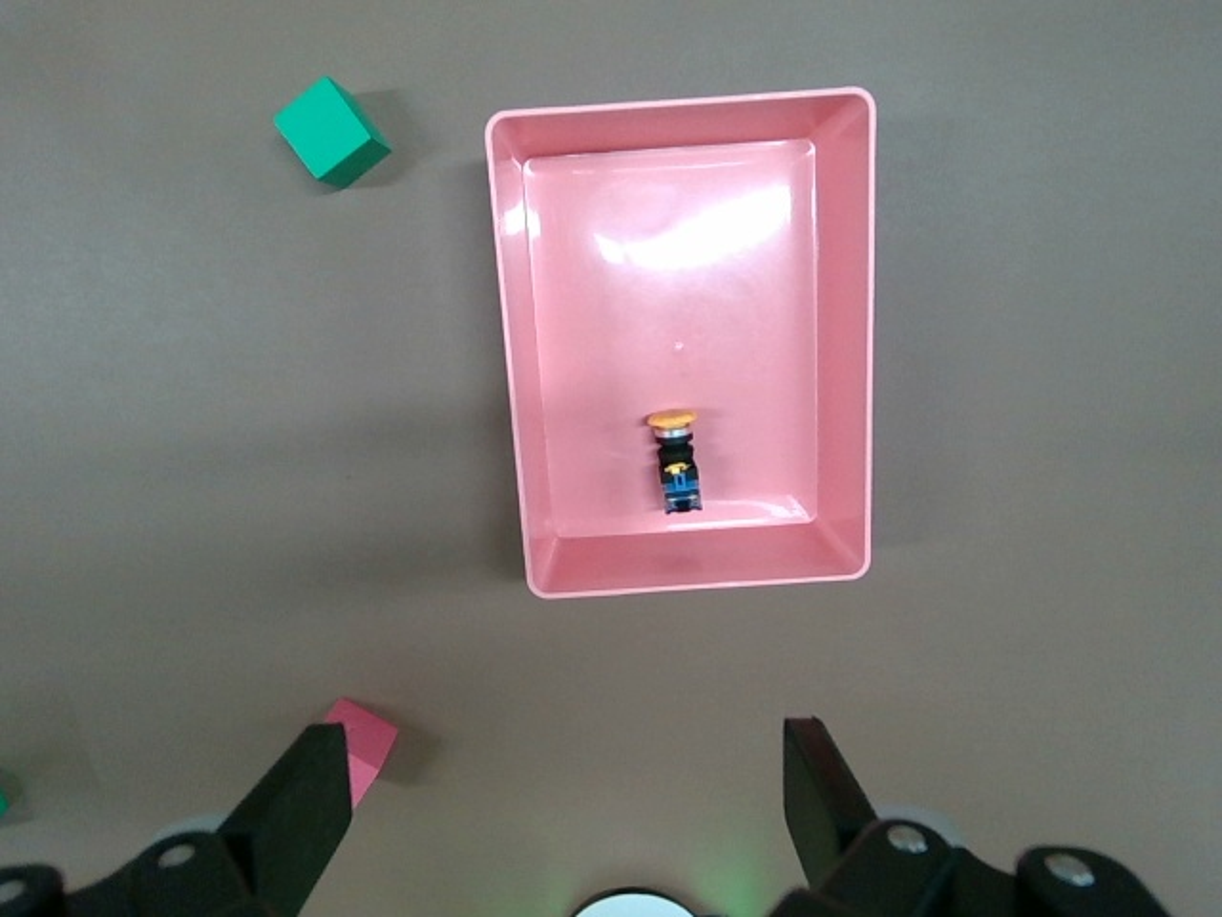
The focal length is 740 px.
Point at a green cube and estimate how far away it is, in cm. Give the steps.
Pixel: (325, 125)
Endpoints: (301, 157), (361, 111)
Apparent span = sqrt((361 - 301)**2 + (157 - 111)**2) = 76 px
Actual span ~ 5.2 cm
Depth = focal length * actual span / apparent span = 740 * 5.2 / 76 = 50.6 cm
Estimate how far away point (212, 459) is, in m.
0.599
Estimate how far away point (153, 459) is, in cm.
59.9
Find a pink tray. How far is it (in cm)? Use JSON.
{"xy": [684, 243], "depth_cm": 55.8}
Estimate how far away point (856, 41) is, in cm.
52.4
